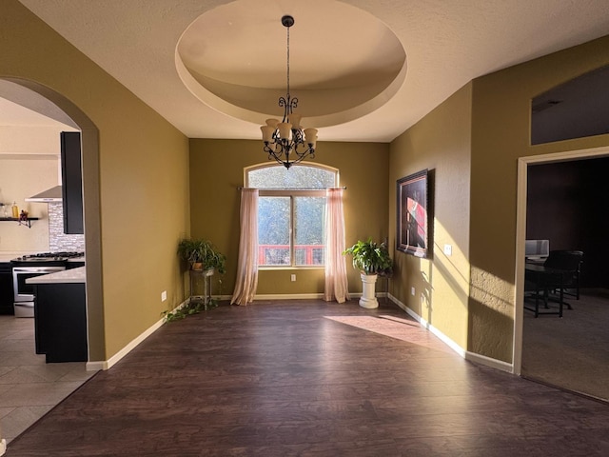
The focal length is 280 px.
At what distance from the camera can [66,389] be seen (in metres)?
2.43

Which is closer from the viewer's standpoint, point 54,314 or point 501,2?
point 501,2

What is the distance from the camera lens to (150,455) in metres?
1.75

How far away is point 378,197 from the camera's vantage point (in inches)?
204

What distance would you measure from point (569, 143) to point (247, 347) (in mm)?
3678

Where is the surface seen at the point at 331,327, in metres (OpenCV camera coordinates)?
(0.37, 1.35, 3.83)

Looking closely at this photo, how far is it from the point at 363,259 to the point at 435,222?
143cm

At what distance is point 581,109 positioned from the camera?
331cm

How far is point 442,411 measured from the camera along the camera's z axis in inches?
85.0

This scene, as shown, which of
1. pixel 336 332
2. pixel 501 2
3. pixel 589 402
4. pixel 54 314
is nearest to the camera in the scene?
pixel 501 2

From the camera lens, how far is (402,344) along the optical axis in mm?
3312

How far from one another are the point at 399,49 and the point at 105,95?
3062 mm

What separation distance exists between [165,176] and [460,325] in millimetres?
4226

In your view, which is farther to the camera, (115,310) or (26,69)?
(115,310)

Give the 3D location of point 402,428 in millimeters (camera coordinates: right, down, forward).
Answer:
(690, 1417, 1978)

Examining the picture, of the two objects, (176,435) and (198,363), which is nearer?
(176,435)

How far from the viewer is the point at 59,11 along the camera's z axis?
6.26 feet

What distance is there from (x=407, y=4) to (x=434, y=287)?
3031 mm

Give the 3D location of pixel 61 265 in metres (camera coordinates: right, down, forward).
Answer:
(-3.58, 0.54, 4.12)

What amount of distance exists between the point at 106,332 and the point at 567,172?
8165mm

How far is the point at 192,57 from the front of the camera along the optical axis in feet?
10.5

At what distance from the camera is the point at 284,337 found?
11.5 feet

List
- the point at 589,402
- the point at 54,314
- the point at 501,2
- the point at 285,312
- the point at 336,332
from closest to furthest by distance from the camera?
1. the point at 501,2
2. the point at 589,402
3. the point at 54,314
4. the point at 336,332
5. the point at 285,312
